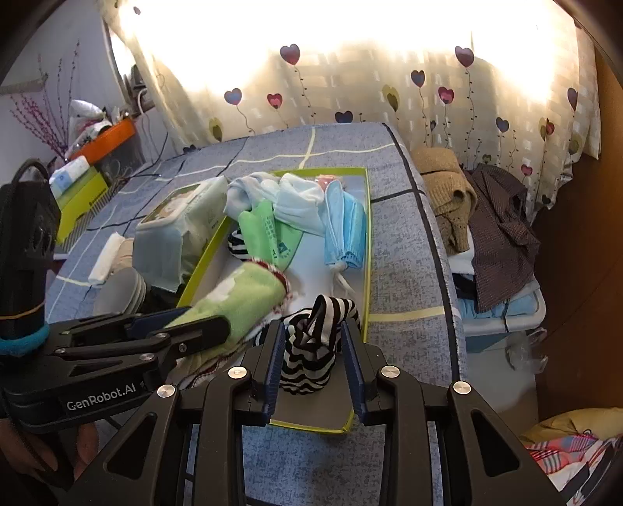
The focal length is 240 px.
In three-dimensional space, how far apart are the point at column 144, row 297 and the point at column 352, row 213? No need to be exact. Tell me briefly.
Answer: I'd say 213 millimeters.
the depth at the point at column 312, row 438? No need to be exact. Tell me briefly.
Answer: 130 millimeters, roughly.
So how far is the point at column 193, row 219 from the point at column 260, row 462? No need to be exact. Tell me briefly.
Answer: About 226 millimeters, straight-line.
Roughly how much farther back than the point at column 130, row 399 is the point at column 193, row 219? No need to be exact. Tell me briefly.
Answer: By about 161 millimeters.
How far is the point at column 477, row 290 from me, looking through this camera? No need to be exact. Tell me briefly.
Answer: I'd say 457 millimeters.
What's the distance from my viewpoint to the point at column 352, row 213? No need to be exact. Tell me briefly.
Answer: I'd estimate 221 millimeters.
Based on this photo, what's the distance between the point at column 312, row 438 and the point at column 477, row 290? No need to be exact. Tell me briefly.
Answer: Roughly 510 millimeters.
